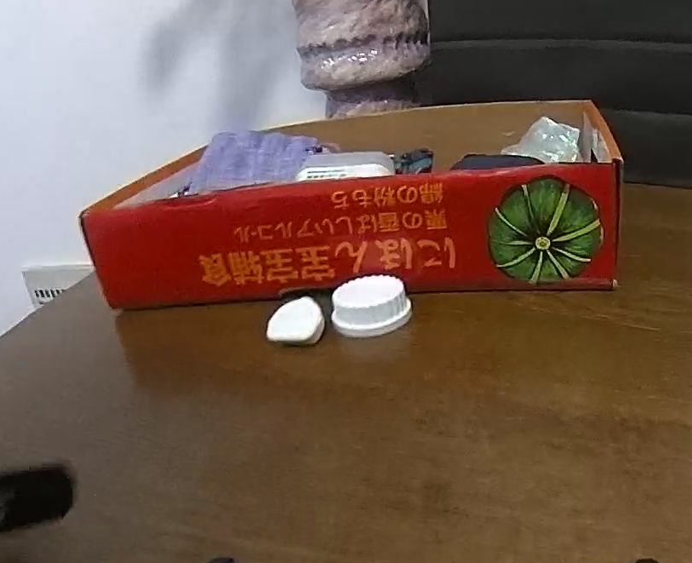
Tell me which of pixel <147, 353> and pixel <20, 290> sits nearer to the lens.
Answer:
pixel <147, 353>
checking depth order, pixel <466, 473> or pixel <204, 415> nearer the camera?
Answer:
pixel <466, 473>
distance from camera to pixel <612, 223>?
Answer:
0.290 m
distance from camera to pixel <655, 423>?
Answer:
0.206 m
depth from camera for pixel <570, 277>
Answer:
0.309 m
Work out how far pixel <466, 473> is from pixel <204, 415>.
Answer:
0.122 m
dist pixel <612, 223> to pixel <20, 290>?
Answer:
1.285 m
